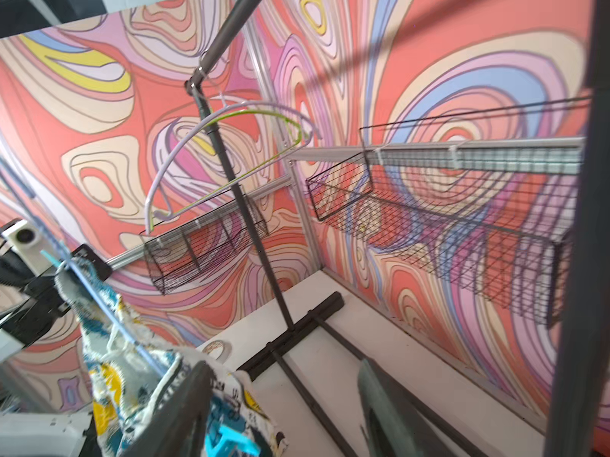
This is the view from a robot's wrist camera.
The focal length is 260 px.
Distance of the spot at pixel column 195, row 417 from the lens?

2.8 in

Distance of the spot at pixel column 588, row 313 from the lens?

5.9 in

Distance of the spot at pixel column 0, row 148 from the lens?

22.3 in

Distance of the spot at pixel column 118, row 19 from the lens?

24.7 in

